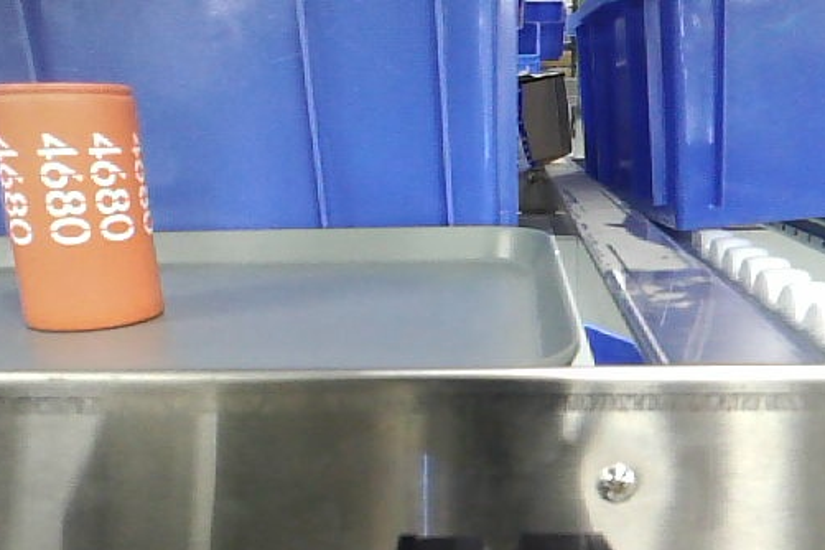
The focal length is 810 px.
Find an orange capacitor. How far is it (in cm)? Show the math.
Position in the image: (73, 208)
Endpoints: (58, 82), (90, 330)
Span in pixels = √((90 - 58)² + (330 - 82)²) = 250 px
True span ≈ 8.0 cm
Depth = focal length · true span / span in pixels = 810 · 8.0 / 250 = 25.9 cm
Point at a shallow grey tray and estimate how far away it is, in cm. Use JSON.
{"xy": [379, 303], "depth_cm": 32.8}
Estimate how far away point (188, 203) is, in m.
0.42
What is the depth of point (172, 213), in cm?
42.2
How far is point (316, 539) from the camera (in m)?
0.19
